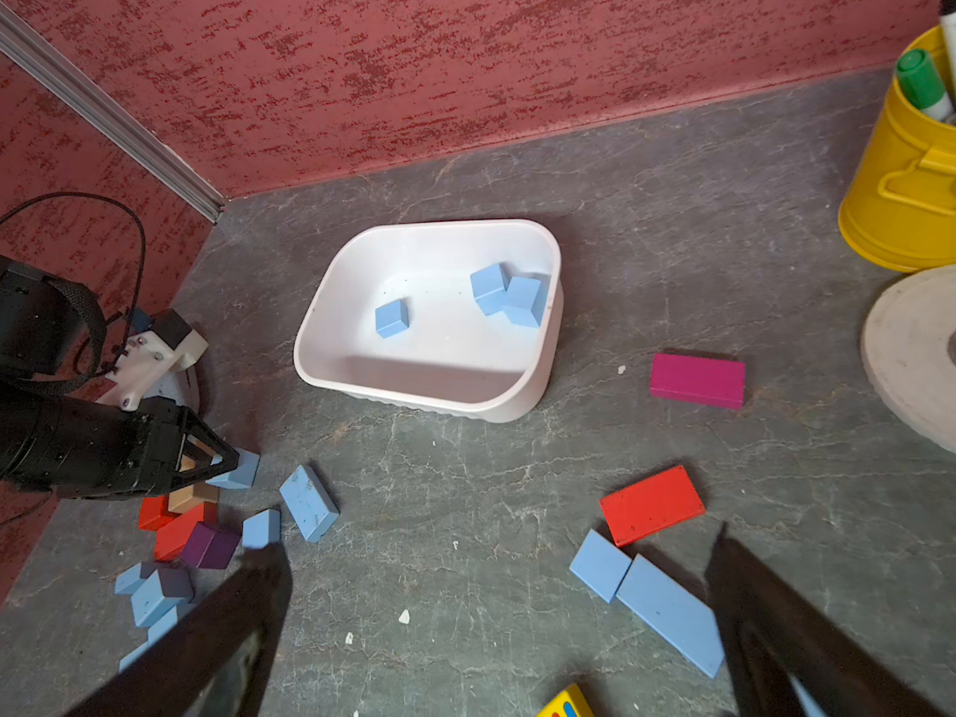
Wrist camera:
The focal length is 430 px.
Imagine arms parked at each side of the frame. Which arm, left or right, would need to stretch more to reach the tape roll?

left

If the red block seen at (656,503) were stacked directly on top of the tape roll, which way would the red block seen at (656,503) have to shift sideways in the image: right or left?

right

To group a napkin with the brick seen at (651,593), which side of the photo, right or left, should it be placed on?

right

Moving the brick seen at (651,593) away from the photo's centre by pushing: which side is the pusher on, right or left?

left

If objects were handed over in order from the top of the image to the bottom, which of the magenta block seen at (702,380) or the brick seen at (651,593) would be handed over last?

the brick

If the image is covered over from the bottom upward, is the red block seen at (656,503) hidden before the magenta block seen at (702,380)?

yes

